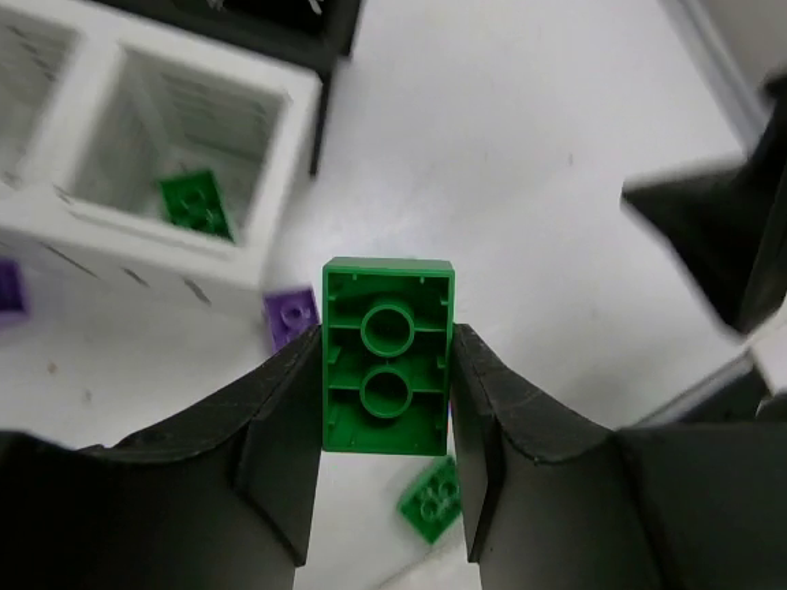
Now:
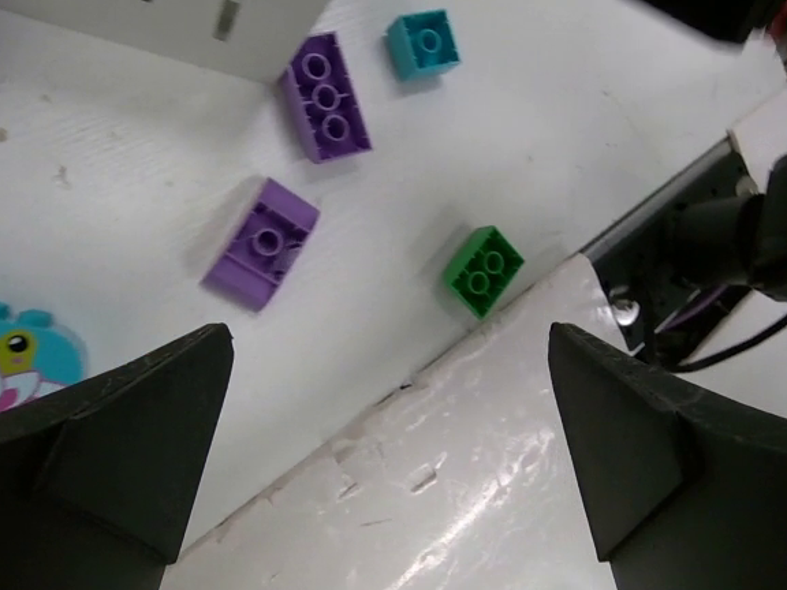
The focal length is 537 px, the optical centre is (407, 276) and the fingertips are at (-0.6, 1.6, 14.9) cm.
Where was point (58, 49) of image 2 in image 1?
[99, 303]
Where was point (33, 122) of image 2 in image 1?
[75, 358]
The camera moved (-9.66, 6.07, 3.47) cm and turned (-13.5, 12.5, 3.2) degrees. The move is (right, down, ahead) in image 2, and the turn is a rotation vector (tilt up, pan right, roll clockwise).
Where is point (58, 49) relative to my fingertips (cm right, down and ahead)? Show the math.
In image 1: (99, 303)
Lens distortion: small
Without the rotation = (99, 303) rotated by (13.5, -12.5, -3.2) degrees = (-90, 193)
Shift in x = -90 - 58 = -148 px
Pixels from centre = -90 - 407 = -497 px
Depth = (focal length * move right - pixels from centre * move ahead) / shift = (537 * (-9.66) - (-497) * 3.47) / (-148) = (-5187.42 - (-1724.59)) / (-148) = -3462.83 / (-148) = 23.4 cm
Right of the camera ≈ -15.4 cm
Down from the camera ≈ -10.0 cm
From the fingertips = (right, down, depth) - fingertips = (-15.4, -10.0, 23.4) - (-0.6, 1.6, 14.9) = (-14.8, -11.6, 8.5) cm
Between the fingers? no
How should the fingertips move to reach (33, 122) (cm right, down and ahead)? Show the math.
In image 1: (75, 358)
Lens distortion: small
Without the rotation = (75, 358) rotated by (13.5, -12.5, -3.2) degrees = (-106, 259)
Shift in x = -106 - 33 = -139 px
Pixels from centre = -106 - 407 = -513 px
Depth = (focal length * move right - pixels from centre * move ahead) / shift = (537 * (-9.66) - (-513) * 3.47) / (-139) = (-5187.42 - (-1780.11)) / (-139) = -3407.31 / (-139) = 24.5 cm
Right of the camera ≈ -17.3 cm
Down from the camera ≈ -7.2 cm
From the fingertips = (right, down, depth) - fingertips = (-17.3, -7.2, 24.5) - (-0.6, 1.6, 14.9) = (-16.7, -8.8, 9.6) cm
Between the fingers? no
